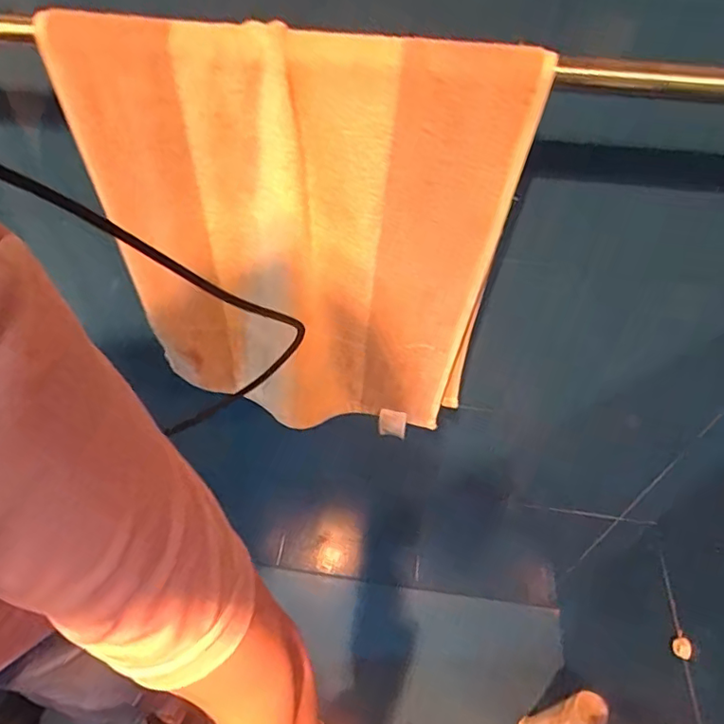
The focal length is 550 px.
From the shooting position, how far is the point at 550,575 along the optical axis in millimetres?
1099

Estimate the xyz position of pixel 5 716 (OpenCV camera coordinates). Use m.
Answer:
(-0.690, 0.686, 1.024)

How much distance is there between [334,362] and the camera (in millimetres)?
565

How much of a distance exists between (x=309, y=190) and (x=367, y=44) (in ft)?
0.380

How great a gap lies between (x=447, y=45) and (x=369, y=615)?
117.1cm

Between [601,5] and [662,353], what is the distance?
16.41 inches

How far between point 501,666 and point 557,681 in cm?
11.4

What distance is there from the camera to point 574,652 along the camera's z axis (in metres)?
1.108

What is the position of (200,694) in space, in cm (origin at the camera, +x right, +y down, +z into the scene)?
(-8.6, 17.8, 28.8)

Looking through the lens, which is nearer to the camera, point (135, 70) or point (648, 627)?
point (135, 70)

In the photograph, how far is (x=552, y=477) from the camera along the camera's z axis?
3.014ft

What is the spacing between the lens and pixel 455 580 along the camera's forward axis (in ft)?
3.914

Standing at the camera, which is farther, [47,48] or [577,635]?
[577,635]

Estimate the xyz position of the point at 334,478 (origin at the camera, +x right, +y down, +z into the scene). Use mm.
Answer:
(-54, 224, 1055)

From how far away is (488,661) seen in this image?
121.6 cm

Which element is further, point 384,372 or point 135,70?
point 384,372

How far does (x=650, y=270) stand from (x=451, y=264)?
27.4 centimetres

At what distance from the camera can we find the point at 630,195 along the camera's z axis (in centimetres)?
48.6

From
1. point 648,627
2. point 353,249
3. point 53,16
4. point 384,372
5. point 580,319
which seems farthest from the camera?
point 648,627

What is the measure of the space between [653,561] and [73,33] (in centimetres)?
108.4

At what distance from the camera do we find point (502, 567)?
112.9cm

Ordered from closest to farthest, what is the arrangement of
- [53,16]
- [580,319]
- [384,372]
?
[53,16]
[384,372]
[580,319]

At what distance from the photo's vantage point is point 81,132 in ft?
1.343
